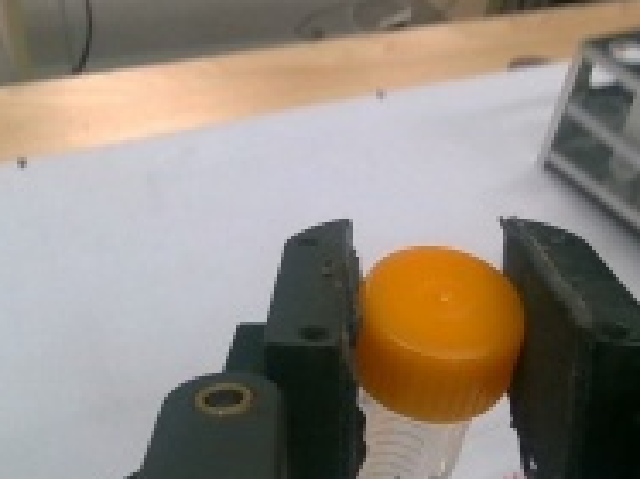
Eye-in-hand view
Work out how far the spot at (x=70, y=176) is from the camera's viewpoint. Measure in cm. ~35.5 cm.
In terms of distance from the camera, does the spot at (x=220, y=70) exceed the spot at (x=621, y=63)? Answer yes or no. Yes.
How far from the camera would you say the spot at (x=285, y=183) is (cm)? ~36.7 cm.
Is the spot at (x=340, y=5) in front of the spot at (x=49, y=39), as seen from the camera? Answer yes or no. No.
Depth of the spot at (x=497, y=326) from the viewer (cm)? ~9.2 cm.
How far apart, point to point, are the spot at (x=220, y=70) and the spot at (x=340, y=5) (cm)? ~178.5 cm.
